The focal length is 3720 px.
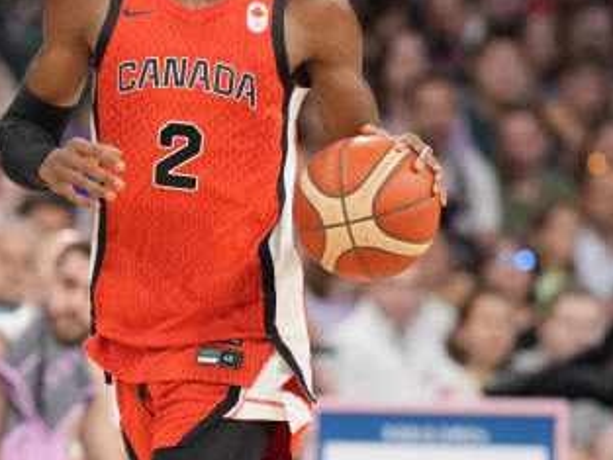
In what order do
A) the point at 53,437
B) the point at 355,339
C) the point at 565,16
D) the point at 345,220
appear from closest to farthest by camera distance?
the point at 345,220 → the point at 53,437 → the point at 355,339 → the point at 565,16

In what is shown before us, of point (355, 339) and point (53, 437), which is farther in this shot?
point (355, 339)

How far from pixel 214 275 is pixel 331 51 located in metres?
0.59

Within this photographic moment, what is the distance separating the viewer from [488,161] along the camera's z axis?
67.4ft

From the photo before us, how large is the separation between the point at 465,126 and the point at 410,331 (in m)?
3.94

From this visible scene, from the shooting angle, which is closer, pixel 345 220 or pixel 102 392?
pixel 345 220

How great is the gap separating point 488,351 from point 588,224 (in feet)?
11.8

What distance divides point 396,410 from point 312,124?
20.9 feet

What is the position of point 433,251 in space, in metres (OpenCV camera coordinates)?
(0.61, 0.10, 17.90)

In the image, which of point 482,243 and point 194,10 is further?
point 482,243

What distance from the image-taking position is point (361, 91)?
867 centimetres

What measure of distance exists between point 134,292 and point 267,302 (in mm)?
318

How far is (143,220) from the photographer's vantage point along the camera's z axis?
8.65 metres

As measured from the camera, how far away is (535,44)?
22366 mm

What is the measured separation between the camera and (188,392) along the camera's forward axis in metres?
8.59

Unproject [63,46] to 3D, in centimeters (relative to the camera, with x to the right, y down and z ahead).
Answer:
(-58, -44, 889)

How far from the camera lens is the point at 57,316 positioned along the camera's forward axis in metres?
14.0

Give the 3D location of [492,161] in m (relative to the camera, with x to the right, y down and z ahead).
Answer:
(1.03, -0.38, 20.56)

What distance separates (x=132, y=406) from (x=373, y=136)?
89cm

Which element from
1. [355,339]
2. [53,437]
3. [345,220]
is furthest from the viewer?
[355,339]

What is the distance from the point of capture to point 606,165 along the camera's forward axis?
20.3 metres

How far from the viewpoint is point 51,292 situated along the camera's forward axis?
1403cm

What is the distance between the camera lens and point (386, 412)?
13.2m
